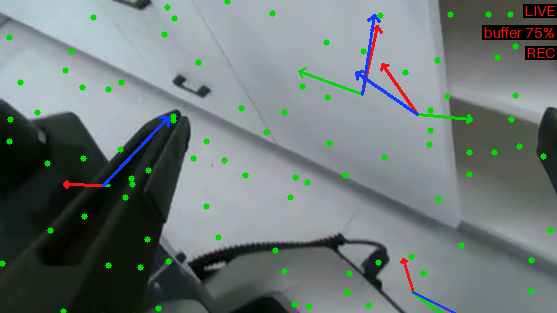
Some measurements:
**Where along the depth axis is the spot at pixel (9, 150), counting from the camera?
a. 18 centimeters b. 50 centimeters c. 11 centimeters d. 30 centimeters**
b

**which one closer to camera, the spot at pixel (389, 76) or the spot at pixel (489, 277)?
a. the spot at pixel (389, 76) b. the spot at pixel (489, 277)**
a

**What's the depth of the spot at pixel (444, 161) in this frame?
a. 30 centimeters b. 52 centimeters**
b

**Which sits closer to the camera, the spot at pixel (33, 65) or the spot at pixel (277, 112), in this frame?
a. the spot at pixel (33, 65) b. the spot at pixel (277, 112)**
b

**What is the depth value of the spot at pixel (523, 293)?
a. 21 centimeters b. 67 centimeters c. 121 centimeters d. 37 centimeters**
b

